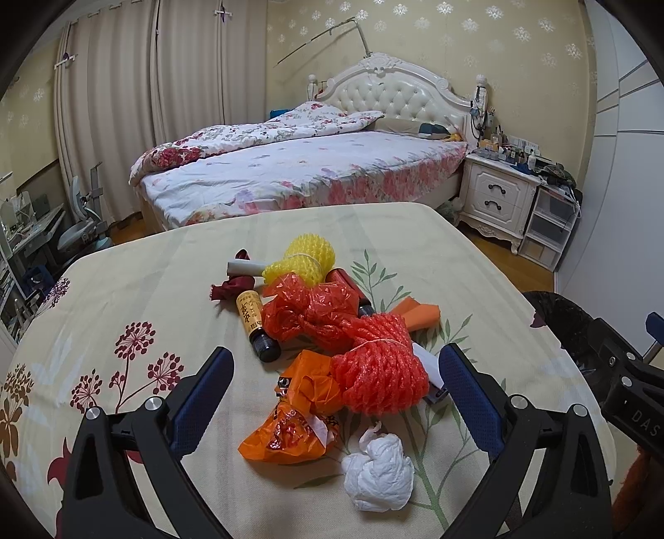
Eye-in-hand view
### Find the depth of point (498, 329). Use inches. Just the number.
8.3

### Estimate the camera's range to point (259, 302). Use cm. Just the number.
22.1

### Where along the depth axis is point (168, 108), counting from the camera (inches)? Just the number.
66.7

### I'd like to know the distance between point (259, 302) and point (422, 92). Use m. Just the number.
2.217

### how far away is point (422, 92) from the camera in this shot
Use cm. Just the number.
158.8

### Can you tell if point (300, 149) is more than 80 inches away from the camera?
no

